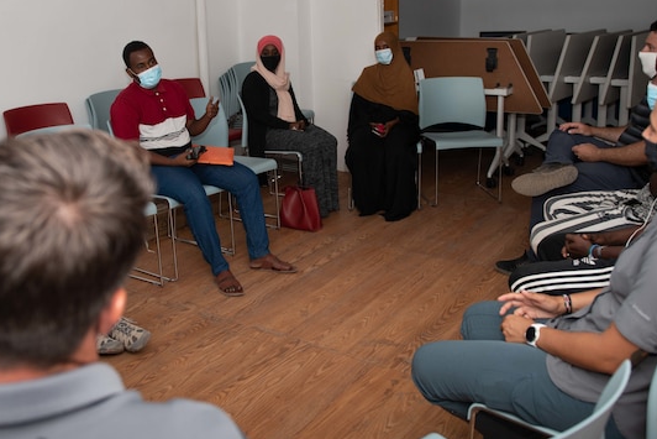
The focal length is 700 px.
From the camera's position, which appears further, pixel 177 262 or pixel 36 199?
pixel 177 262

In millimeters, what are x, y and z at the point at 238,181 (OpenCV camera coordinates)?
(-523, -223, 4044)

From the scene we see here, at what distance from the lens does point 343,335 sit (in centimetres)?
333

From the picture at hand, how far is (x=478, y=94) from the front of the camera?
5.35 meters

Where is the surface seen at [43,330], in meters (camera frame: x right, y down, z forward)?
(-0.33, 0.13, 0.79)

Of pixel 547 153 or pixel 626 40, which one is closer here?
pixel 547 153

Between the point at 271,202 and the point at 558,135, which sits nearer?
the point at 558,135

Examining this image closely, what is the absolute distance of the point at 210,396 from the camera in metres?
2.81

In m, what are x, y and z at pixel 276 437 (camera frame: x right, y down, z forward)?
(-0.19, 0.78, 2.55)

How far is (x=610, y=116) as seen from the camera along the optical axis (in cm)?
706

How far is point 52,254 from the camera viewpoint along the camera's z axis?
0.76m

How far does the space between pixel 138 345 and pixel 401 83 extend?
9.84ft

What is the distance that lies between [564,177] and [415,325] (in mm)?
1018

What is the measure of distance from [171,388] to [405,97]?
3.12 m

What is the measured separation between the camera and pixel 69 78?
4757 millimetres

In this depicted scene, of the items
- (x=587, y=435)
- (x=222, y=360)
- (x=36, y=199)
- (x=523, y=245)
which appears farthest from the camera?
(x=523, y=245)

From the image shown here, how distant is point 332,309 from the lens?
3.61 metres

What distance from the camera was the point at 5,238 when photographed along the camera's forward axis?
2.46 feet

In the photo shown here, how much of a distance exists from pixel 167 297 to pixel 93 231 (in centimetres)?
308

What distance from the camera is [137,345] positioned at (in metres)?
3.10

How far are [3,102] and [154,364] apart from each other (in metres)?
2.33

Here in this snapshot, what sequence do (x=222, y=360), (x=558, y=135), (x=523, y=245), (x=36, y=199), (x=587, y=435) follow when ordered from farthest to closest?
1. (x=523, y=245)
2. (x=558, y=135)
3. (x=222, y=360)
4. (x=587, y=435)
5. (x=36, y=199)

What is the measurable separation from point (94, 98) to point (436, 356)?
3.57 meters
